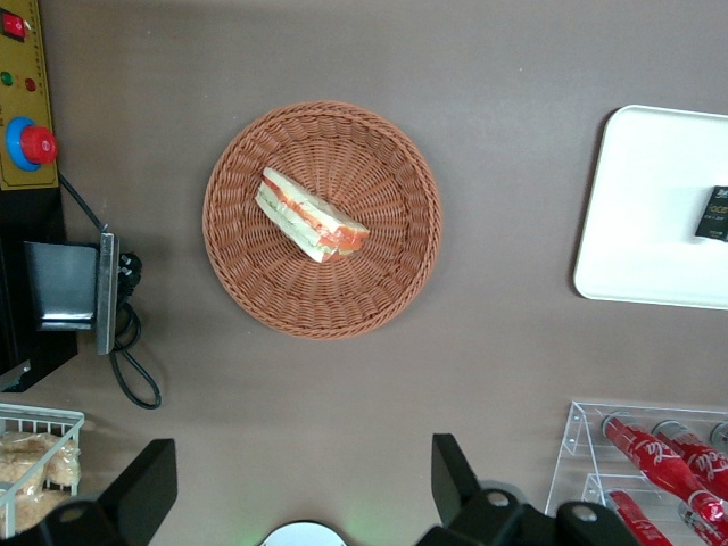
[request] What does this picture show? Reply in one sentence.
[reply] A grey surface seen from above holds a round woven basket with a sandwich in it, a white tray with a small black item, a clear bin of red bottles, a white basket of wrapped food and a machine with a red button, with black gripper fingers at the bottom edge.
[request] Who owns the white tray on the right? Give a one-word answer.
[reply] Unknown
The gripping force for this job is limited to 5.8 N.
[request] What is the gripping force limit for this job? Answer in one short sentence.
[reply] The gripping force limit is 5.8 N.
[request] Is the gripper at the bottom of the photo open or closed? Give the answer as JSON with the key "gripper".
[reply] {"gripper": "open"}
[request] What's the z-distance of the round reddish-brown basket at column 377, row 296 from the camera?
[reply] around 598 millimetres
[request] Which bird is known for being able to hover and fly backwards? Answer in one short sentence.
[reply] The hummingbird can hover and fly backwards.
